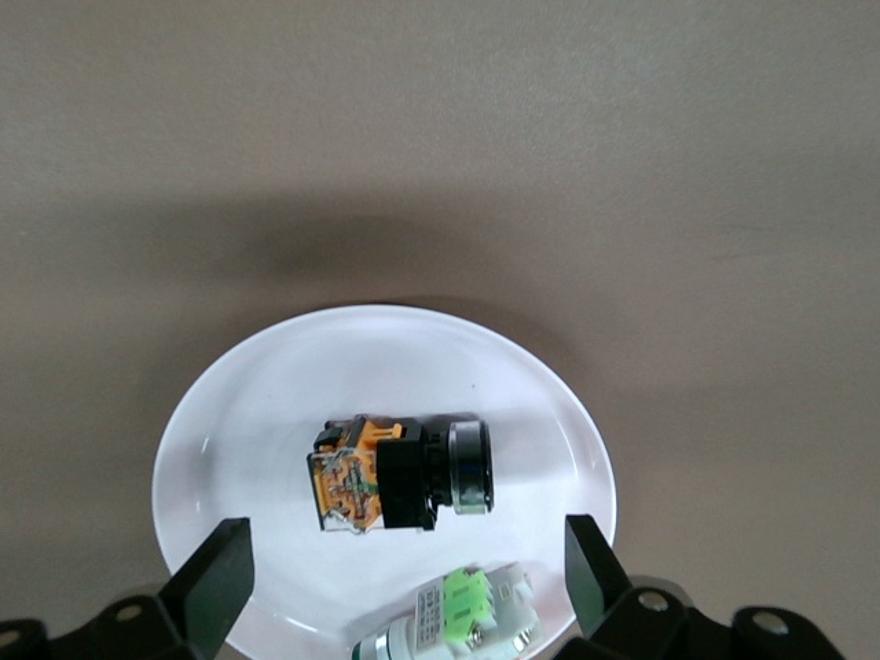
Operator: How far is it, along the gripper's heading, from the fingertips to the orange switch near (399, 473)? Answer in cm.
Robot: About 3.0 cm.
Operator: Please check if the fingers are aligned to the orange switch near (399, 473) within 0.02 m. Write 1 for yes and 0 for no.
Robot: 1
